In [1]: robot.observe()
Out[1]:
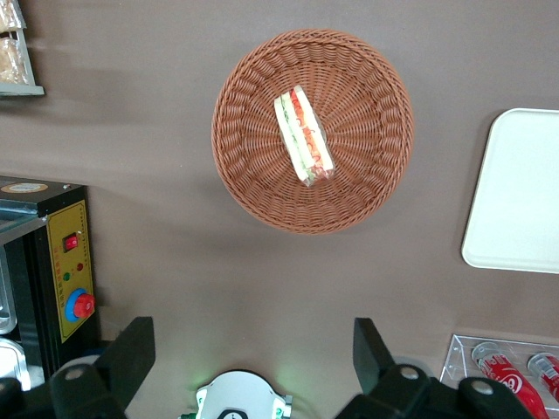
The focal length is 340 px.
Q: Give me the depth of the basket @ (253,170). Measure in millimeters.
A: 558 mm
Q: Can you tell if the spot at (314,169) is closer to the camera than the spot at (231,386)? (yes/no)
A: Yes
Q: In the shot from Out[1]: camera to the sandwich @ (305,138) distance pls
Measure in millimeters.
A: 453 mm
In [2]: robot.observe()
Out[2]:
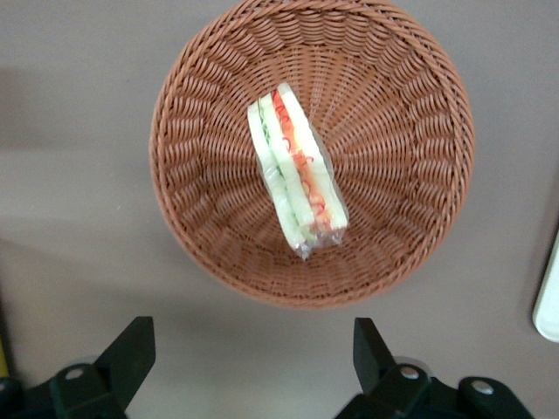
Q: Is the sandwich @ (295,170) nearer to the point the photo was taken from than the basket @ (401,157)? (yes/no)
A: Yes
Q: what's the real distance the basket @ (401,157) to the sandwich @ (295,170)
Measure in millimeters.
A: 134 mm
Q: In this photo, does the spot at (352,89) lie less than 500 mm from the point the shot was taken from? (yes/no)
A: Yes
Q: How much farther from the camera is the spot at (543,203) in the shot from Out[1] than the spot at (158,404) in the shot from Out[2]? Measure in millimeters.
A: 73 mm
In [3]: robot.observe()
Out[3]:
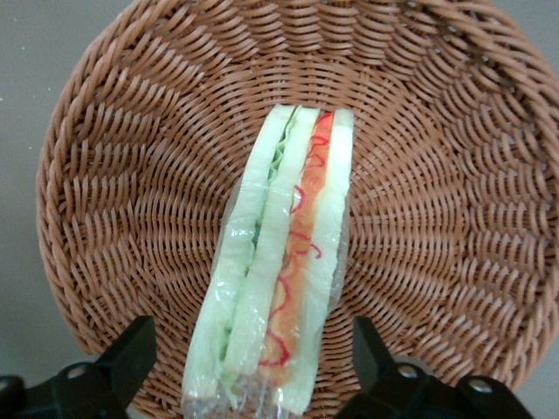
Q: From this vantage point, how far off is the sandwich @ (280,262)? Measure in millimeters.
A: 137 mm
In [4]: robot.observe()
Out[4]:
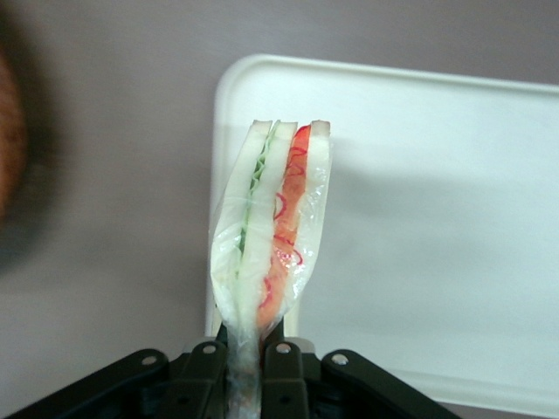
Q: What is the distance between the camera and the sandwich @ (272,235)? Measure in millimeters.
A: 134 mm
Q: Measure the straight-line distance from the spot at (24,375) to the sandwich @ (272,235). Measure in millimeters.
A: 368 mm
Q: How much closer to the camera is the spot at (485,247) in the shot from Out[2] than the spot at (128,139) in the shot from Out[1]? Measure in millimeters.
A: 188 mm
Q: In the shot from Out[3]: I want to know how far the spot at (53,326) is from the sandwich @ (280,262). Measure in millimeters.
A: 233 mm
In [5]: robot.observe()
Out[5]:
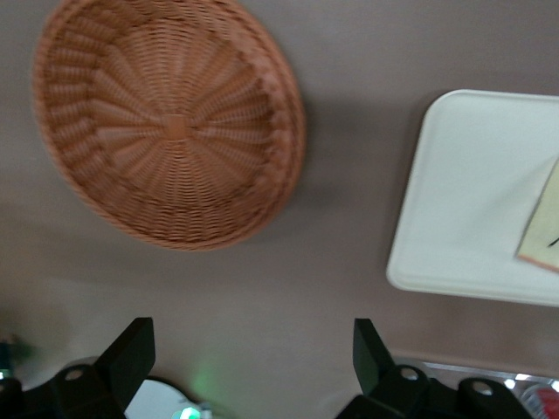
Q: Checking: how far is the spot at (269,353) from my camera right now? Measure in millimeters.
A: 575 mm
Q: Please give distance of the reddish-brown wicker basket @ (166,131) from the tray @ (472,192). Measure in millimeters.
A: 376 mm
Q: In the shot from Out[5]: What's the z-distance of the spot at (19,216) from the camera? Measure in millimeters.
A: 497 mm
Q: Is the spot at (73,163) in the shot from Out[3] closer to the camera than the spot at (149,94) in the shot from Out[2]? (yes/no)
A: Yes
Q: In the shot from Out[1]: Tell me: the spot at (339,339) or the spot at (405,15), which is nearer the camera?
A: The spot at (405,15)
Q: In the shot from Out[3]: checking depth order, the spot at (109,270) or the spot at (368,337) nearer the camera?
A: The spot at (368,337)
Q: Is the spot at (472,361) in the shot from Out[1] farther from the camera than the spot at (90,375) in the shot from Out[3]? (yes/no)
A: Yes
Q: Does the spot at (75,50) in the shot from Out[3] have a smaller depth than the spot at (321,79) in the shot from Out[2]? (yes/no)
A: Yes
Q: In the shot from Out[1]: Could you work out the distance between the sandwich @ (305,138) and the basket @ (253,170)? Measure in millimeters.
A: 133 mm
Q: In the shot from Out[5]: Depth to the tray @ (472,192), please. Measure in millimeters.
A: 410 mm
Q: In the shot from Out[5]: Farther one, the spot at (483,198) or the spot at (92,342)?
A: The spot at (92,342)
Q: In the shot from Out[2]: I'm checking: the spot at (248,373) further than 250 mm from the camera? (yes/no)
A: Yes
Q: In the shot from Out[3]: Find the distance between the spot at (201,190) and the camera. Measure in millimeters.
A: 221 mm
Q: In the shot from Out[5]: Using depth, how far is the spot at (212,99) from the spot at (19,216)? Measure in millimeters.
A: 359 mm
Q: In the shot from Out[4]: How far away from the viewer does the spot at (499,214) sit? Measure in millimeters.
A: 259 mm
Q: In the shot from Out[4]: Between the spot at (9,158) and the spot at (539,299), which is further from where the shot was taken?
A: The spot at (539,299)
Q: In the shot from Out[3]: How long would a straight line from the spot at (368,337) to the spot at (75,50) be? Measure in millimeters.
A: 249 mm
